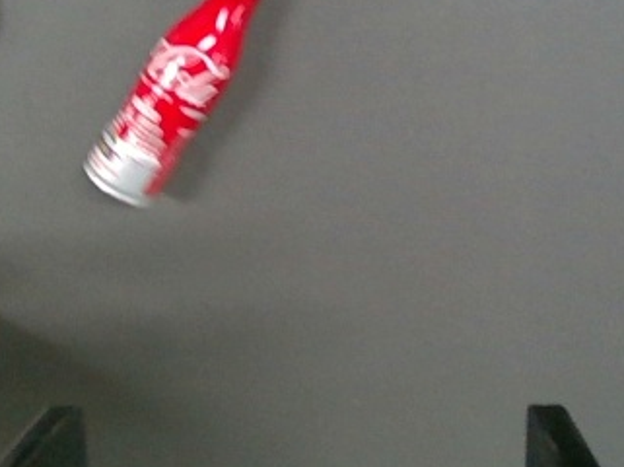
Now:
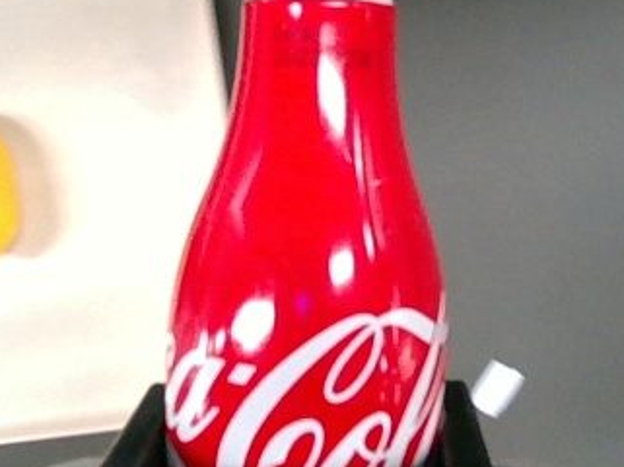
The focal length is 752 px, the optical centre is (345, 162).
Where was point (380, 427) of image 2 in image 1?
moved
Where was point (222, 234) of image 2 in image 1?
moved
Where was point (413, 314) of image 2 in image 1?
moved
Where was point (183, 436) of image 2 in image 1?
moved
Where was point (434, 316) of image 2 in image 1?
moved
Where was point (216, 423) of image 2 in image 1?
moved
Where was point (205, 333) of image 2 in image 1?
moved
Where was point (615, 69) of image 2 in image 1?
out of view
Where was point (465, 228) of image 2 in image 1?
out of view
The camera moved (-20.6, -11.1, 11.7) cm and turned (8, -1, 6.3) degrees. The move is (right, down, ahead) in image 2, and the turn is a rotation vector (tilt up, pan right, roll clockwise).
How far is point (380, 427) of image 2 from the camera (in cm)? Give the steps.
In image 1: it moved, so can't triangulate
Depth ≈ 11.6 cm
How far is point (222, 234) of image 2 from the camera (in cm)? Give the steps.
In image 1: it moved, so can't triangulate
Depth ≈ 11.8 cm
